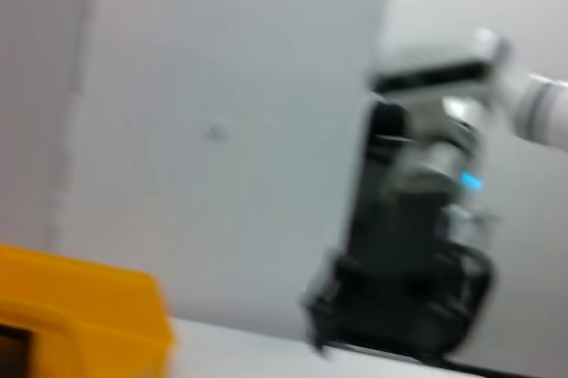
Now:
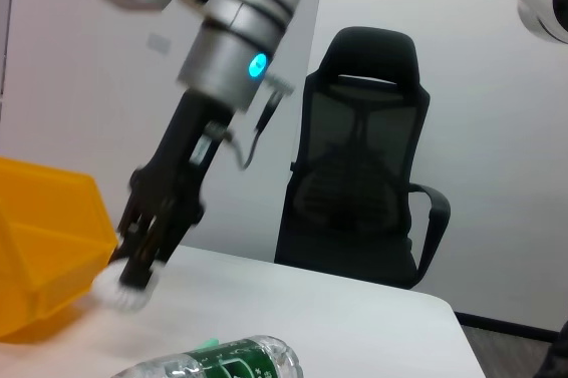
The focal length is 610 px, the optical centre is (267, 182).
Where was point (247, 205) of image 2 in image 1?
[294, 285]
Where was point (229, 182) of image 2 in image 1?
[275, 263]
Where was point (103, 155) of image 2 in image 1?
[152, 239]
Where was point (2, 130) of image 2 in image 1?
[55, 217]
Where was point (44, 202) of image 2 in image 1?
[105, 300]
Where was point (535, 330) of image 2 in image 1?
out of view
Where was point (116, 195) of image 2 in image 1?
[165, 277]
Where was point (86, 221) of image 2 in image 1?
[146, 319]
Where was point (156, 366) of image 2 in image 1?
out of view
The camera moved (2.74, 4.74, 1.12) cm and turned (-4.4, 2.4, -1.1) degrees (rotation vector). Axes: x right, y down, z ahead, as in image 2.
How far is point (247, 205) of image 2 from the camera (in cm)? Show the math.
Match in image 1: (294, 285)
Lens distortion: small
Corrected for the turn = (294, 285) rotated by (4.4, -2.4, 1.1) degrees = (267, 238)
Disparity in y = 238 − 205 = 33 px
Pixels from centre = 238 − 182 = 56 px
Depth = (focal length × move down − pixels from centre × move ahead) ÷ disparity = (610 × 4.74 − 56 × 1.12) ÷ 33 = (2891.4 − 62.72) ÷ 33 = 2828.68 ÷ 33 = 85.7 cm
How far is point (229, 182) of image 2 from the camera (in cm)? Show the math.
Match in image 1: (275, 263)
Lens distortion: small
Corrected for the turn = (275, 263) rotated by (4.4, -2.4, 1.1) degrees = (248, 216)
Disparity in y = 216 − 182 = 34 px
Pixels from centre = 216 − 182 = 34 px
Depth = (focal length × move down − pixels from centre × move ahead) ÷ disparity = (610 × 4.74 − 34 × 1.12) ÷ 34 = (2891.4 − 38.08) ÷ 34 = 2853.32 ÷ 34 = 83.9 cm
